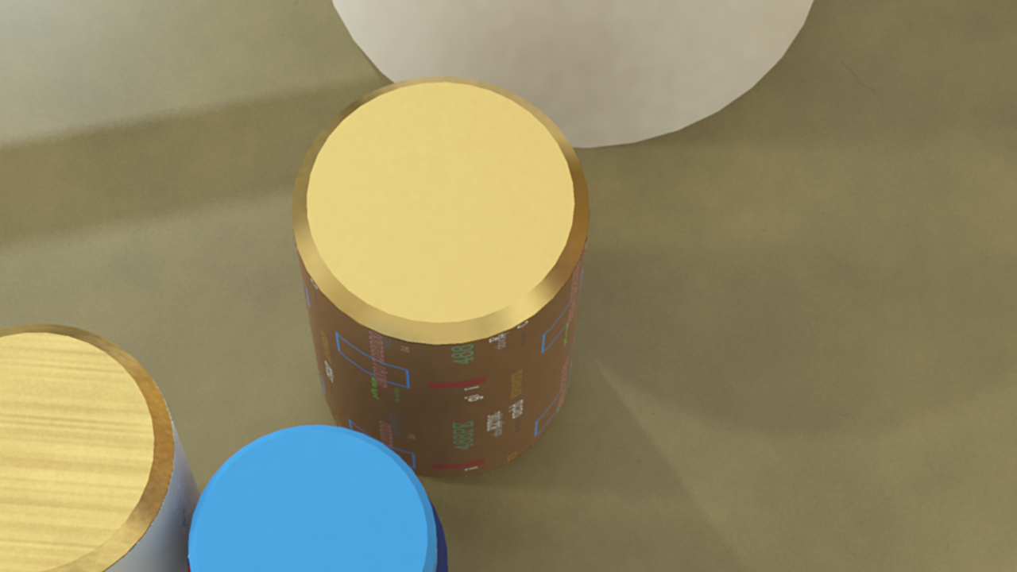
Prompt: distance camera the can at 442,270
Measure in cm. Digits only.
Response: 50.9

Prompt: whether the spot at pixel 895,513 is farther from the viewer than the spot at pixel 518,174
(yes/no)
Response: yes

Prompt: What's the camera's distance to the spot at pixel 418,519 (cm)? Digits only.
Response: 47.8

